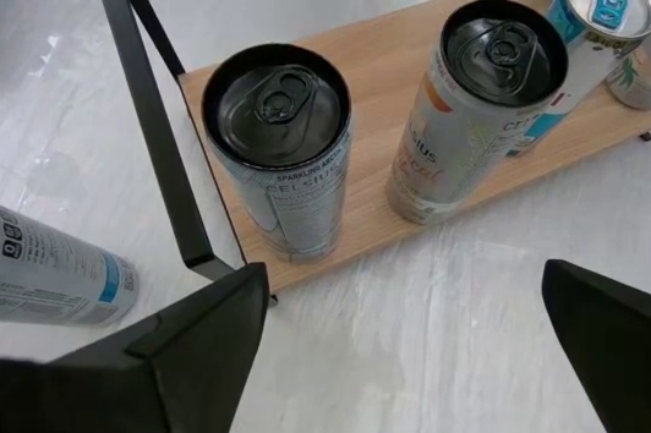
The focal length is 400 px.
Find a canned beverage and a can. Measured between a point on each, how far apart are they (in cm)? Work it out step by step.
Canned beverage: at (275, 109), depth ≈ 14.6 cm
Can: at (53, 280), depth ≈ 21.4 cm
Gap in the image plane ≈ 15.6 cm
Depth gap = 21.4 - 14.6 = 6.8 cm
Total distance = sqrt(gap in the image plane^2 + depth gap^2) = sqrt(15.6^2 + 6.8^2) = 17.0 cm
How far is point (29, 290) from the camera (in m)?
0.201
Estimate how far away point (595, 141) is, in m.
0.338
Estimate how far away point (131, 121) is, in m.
0.357
